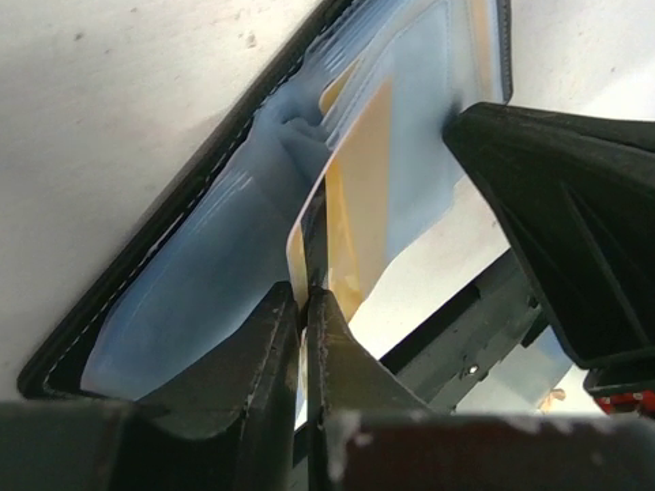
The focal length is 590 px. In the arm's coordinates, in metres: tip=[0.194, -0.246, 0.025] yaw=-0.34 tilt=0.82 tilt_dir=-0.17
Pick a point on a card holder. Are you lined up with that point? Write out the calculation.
Card holder: at (277, 146)
Spot straight below the gripper: (265, 269)
Error right in the picture ≈ 0.009 m
Error up in the picture ≈ 0.034 m
Picture right, in the arm's axes = (cos(yaw), sin(yaw)) = (cos(-0.34), sin(-0.34)) = (0.943, -0.333)
Picture up, in the arm's axes = (-sin(yaw), cos(yaw)) = (0.333, 0.943)
Move = error right * picture right + error up * picture up = 0.009 * (0.943, -0.333) + 0.034 * (0.333, 0.943) = (0.020, 0.029) m
Goal = tip + move = (0.194, -0.246) + (0.020, 0.029) = (0.214, -0.217) m
Distance to move = sqrt(0.020^2 + 0.029^2) = 0.035 m
Lined up (within 0.02 m)? 0.035 >= 0.02, so no
